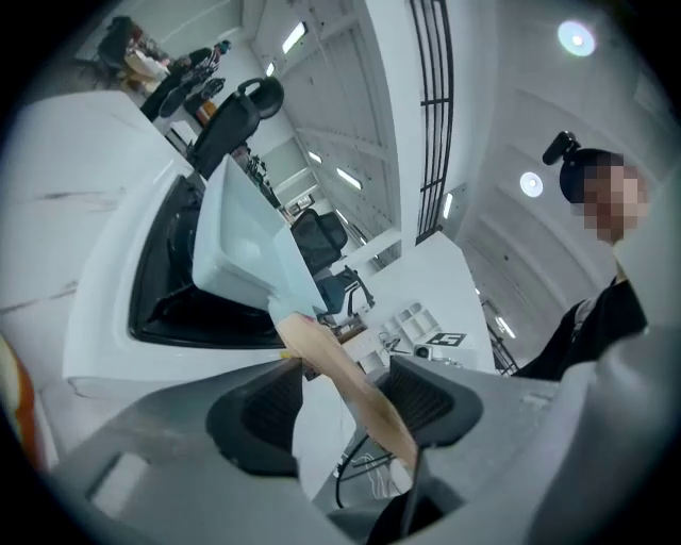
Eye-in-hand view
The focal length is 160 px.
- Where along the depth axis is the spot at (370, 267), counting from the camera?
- Around 518 cm.
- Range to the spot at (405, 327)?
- Around 298 cm.
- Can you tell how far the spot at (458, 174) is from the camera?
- Around 274 cm.
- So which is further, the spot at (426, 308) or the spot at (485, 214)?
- The spot at (485, 214).
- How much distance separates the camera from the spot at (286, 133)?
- Around 423 cm.
